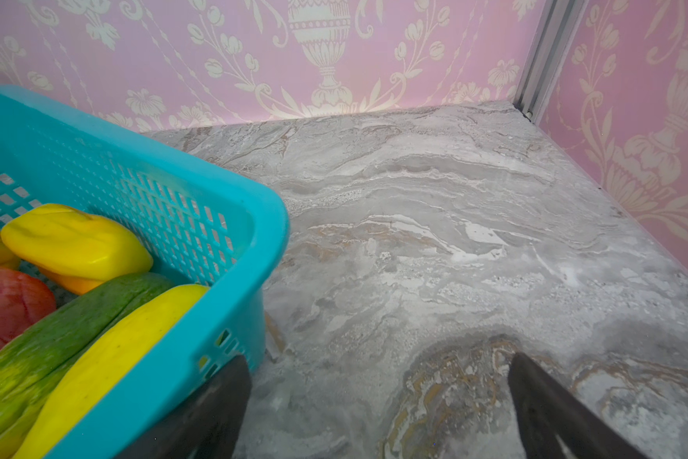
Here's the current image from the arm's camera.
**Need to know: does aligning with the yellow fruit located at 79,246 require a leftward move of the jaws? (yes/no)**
Yes.

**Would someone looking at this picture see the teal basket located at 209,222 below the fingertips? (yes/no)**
No.

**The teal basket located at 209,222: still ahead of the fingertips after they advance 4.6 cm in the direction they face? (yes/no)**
Yes.

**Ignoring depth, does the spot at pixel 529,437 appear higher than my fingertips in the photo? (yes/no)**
No.

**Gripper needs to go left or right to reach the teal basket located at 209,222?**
The teal basket located at 209,222? left.

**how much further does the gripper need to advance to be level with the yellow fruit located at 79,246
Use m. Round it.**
I'd say 0.08 m.

